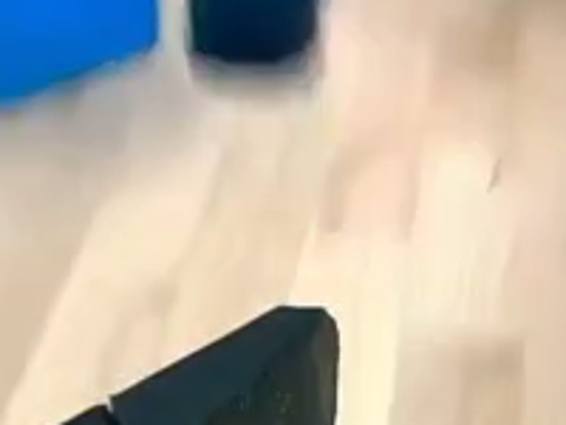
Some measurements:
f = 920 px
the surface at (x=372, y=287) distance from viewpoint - 0.389 meters.
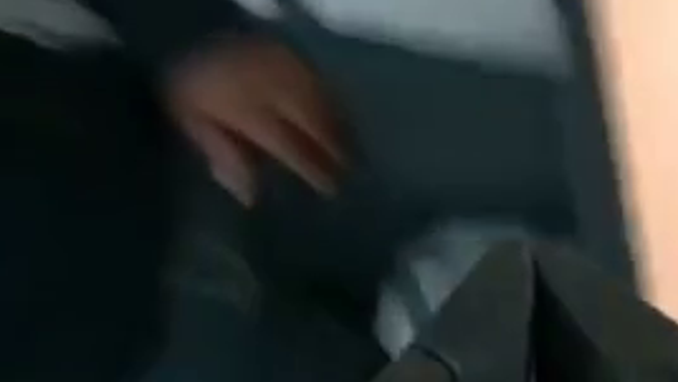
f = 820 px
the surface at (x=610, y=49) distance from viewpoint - 0.294 meters.
